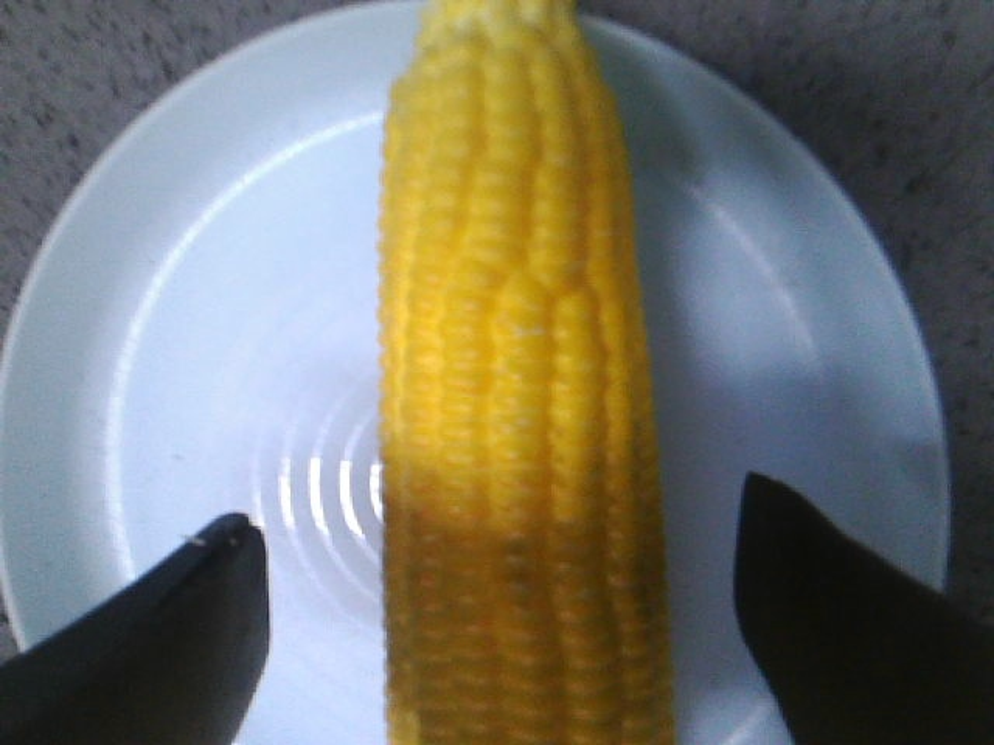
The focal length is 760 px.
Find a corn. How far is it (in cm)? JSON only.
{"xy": [530, 635], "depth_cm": 10.7}
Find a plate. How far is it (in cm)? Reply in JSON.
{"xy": [191, 357], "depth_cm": 17.0}
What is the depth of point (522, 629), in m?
0.107
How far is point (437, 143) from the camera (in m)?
0.116
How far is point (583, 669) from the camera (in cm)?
10.7
